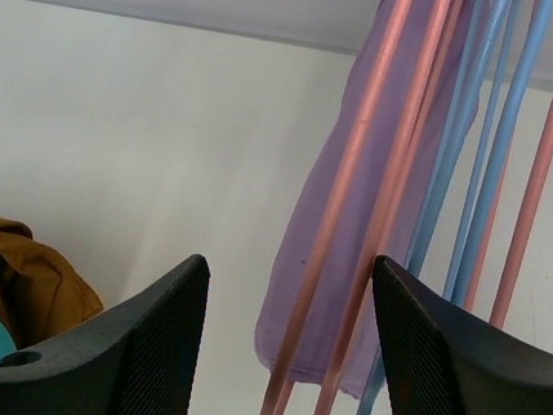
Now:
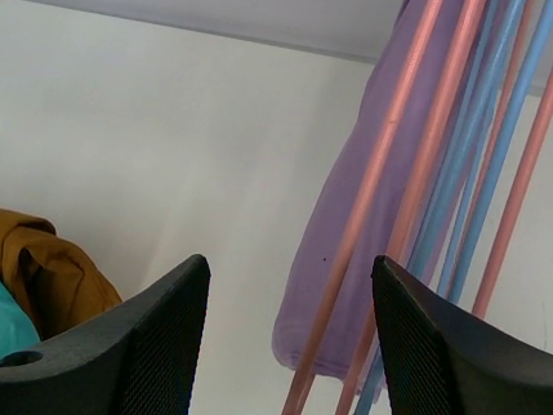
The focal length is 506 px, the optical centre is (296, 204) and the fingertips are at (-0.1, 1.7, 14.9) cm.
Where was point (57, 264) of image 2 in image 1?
[33, 269]
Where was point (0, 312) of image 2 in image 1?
out of view
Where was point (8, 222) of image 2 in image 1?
out of view
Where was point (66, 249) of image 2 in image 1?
[43, 253]
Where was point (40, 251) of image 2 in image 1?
[15, 257]
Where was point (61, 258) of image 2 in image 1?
[37, 263]
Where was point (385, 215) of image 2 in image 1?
[359, 217]
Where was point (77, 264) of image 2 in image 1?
[55, 269]
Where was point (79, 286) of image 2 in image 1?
[57, 291]
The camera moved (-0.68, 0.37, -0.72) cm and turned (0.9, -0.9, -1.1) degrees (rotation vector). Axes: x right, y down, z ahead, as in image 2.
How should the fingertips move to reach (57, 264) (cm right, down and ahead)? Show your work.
In image 1: (33, 269)
Lens distortion: small
With the camera's turn undone = (33, 269) rotated by (-0.9, 0.9, 1.1) degrees = (41, 272)
Disparity in x = 41 − 57 = -16 px
Pixels from centre = 41 − 296 = -255 px
Depth = (focal length × move right − pixels from centre × move ahead) ÷ disparity = (506 × (-0.68) − (-255) × (-0.72)) ÷ (-16) = (-344.08 − 183.6) ÷ (-16) = -527.68 ÷ (-16) = 33.0 cm
Right of the camera = (x − centre x) × depth ÷ focal length = (57 − 296) × 33.0 ÷ 506 = -15.6 cm
Down from the camera = (y − centre y) × depth ÷ focal length = (264 − 204) × 33.0 ÷ 506 = 3.9 cm
From the fingertips = (right, down, depth) − fingertips = (-15.6, 3.9, 33.0) − (-0.1, 1.7, 14.9) = (-15.5, 2.2, 18.1) cm
Would closing now pinch that exact spot? no
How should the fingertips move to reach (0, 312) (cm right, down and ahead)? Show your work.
In image 1: out of view, so can't triangulate
Estimated depth ≈ 28.2 cm
Right of the camera ≈ -16.7 cm
Down from the camera ≈ 6.1 cm
From the fingertips = (right, down, depth) − fingertips = (-16.7, 6.1, 28.2) − (-0.1, 1.7, 14.9) = (-16.6, 4.4, 13.3) cm
Would closing now pinch that exact spot? no
